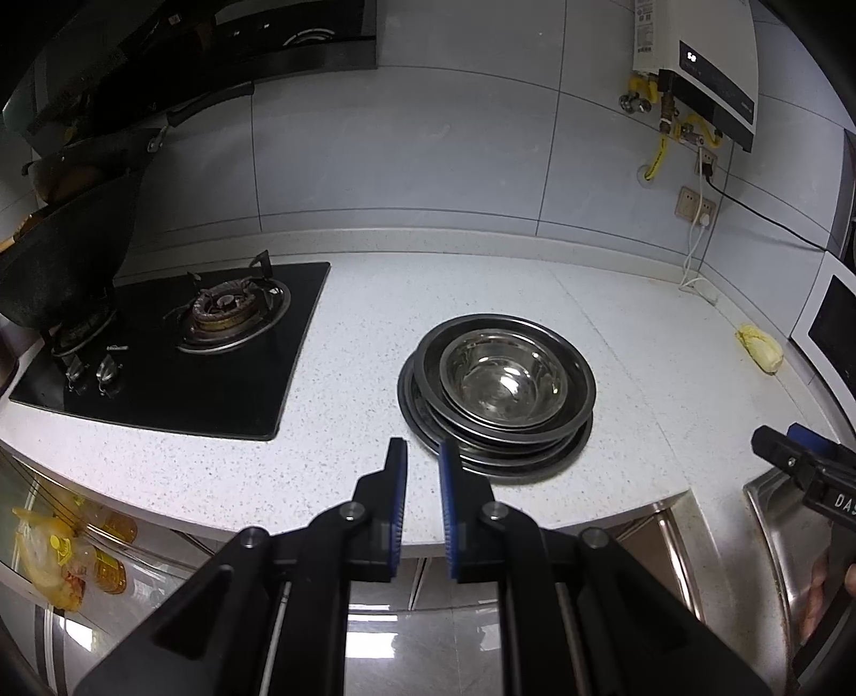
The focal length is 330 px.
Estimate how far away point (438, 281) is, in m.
0.543
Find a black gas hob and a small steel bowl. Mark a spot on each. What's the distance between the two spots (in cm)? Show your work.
Black gas hob: pixel (191, 354), depth ~ 35.9 cm
Small steel bowl: pixel (501, 378), depth ~ 34.8 cm
Difference across the image ~ 39.4 cm
Depth difference = 35.9 - 34.8 = 1.1 cm
Straight-line distance = sqrt(difference across the image**2 + depth difference**2) = sqrt(39.4**2 + 1.1**2) = 39.4 cm
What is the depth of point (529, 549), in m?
0.061
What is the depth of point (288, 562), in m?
0.062
